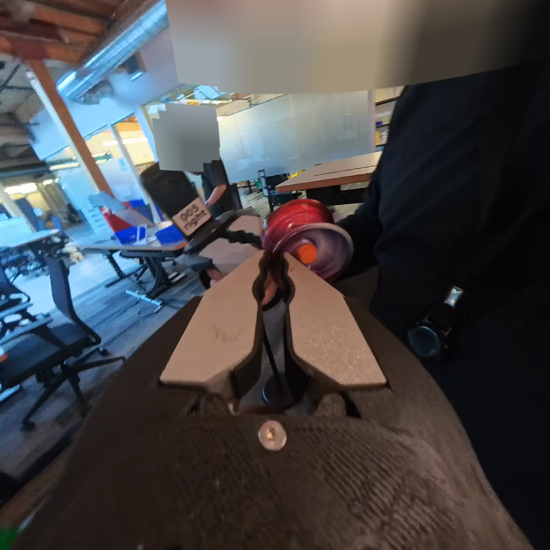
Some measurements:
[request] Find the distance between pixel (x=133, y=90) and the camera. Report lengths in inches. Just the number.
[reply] 155.0
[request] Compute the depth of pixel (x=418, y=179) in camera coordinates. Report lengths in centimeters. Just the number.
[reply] 23.0
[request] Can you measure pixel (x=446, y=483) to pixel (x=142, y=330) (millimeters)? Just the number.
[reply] 2709
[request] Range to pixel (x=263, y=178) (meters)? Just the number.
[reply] 2.674
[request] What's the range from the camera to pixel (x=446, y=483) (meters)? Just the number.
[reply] 0.044
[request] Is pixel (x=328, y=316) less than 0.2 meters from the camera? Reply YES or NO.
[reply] YES.
